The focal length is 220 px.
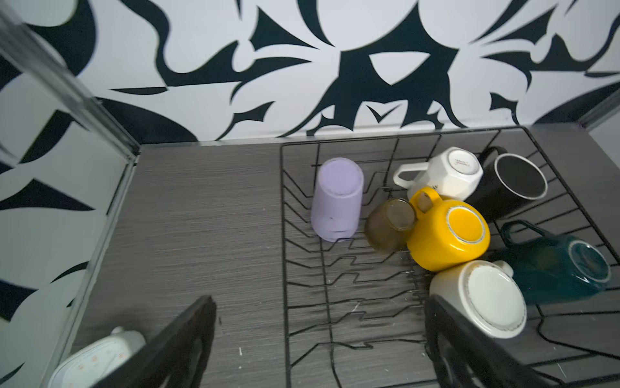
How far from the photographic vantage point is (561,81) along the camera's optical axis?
1.644 feet

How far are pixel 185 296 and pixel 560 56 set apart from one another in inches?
33.08

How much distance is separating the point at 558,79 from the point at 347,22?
0.521 m

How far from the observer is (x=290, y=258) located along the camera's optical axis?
38.9cm

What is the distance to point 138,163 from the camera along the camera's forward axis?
1.546 feet

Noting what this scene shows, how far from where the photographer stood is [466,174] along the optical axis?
0.317 m

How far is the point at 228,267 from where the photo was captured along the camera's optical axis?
14.83 inches

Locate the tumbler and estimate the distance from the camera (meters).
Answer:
(336,199), 0.277 meters

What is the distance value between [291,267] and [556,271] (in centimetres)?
36.6

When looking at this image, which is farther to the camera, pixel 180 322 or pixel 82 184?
pixel 82 184

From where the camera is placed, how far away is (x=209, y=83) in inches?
16.56

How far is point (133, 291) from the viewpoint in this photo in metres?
0.353

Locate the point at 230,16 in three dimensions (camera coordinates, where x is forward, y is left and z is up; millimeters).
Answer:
(336, 136, 247)

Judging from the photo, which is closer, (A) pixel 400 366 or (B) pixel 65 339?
(A) pixel 400 366

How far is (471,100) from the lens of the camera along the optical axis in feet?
1.701

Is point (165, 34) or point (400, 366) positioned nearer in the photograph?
point (400, 366)

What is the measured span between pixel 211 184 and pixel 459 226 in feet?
1.472

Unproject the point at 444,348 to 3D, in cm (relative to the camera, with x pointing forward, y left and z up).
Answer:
(8.0, -4.7, -5.7)
